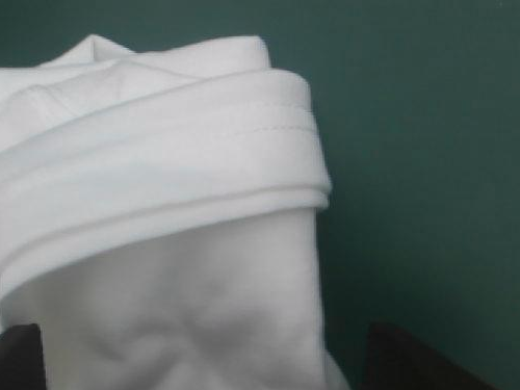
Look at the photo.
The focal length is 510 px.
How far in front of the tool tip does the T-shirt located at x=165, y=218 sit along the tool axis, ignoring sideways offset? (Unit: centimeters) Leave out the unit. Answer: 2.5
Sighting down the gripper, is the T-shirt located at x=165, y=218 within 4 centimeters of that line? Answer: yes
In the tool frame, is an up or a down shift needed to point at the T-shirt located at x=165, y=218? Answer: up
